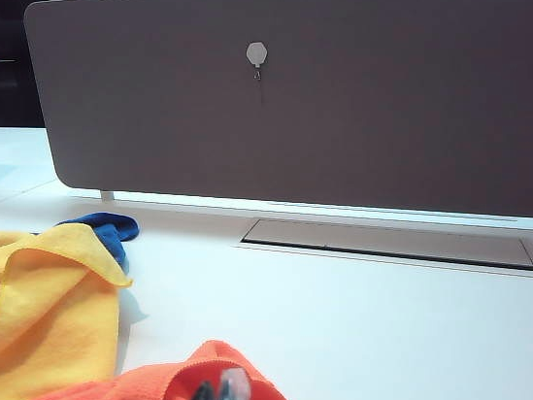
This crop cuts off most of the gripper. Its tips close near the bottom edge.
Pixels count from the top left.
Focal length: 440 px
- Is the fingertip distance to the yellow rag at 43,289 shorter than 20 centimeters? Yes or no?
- no
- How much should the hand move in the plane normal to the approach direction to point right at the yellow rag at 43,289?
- left 17.9 centimeters / down 16.7 centimeters
